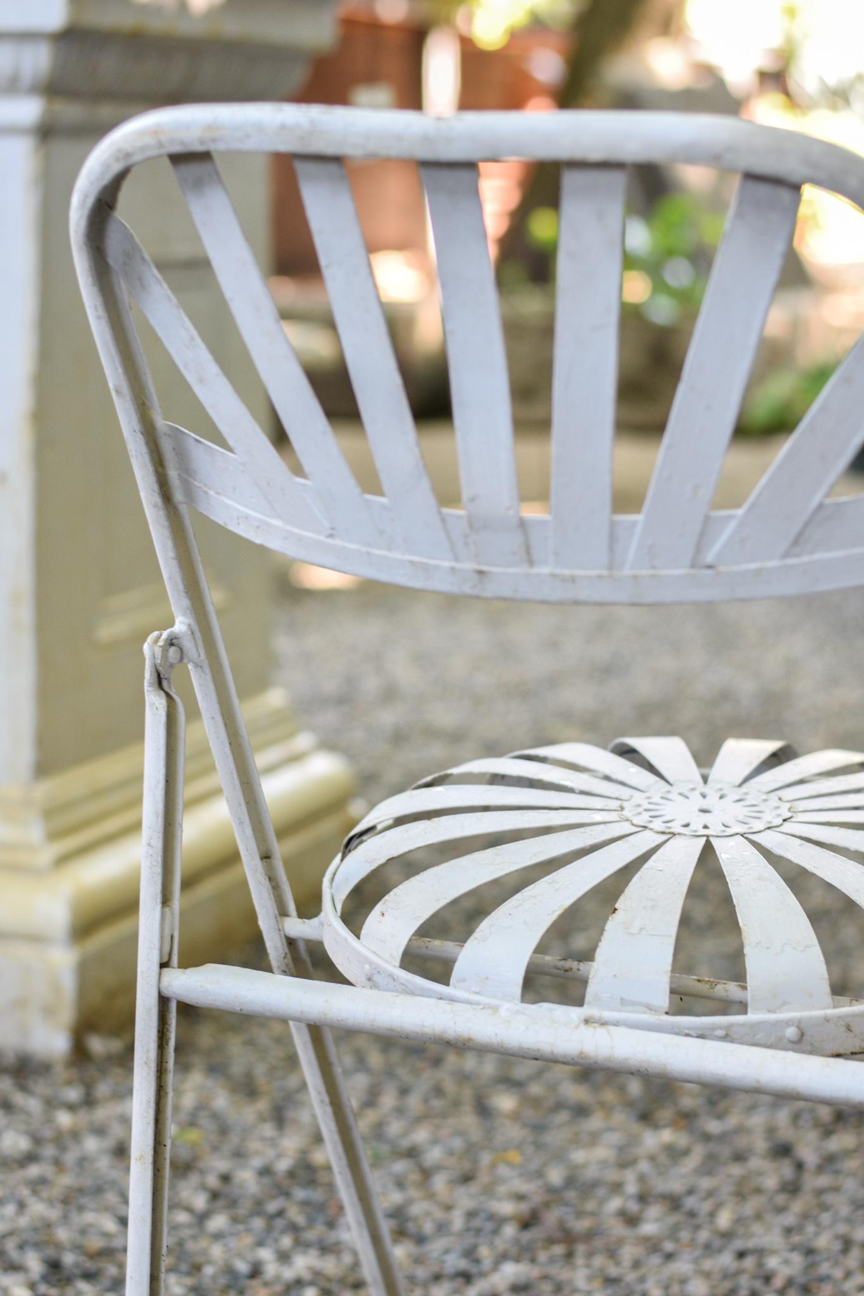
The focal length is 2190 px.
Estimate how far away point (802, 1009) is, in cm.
101.9
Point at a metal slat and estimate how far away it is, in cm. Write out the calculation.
Position in the image: (476, 367)
Endpoints: (449, 169), (503, 565)
Span in the image = sqrt((503 - 449)**2 + (565 - 169)**2) = 400 px
Physical span ~ 18.2 cm
Depth = focal length * physical span / span in the image = 2190 * 18.2 / 400 = 99.6 cm
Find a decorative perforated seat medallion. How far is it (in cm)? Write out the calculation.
Position in the image: (706, 810)
Endpoints: (623, 810), (790, 810)
Span in the image = 790 - 623 = 167 px
Physical span ~ 9.2 cm
Depth = focal length * physical span / span in the image = 2190 * 9.2 / 167 = 120.6 cm
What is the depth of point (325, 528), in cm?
106.0
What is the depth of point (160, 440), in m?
1.12
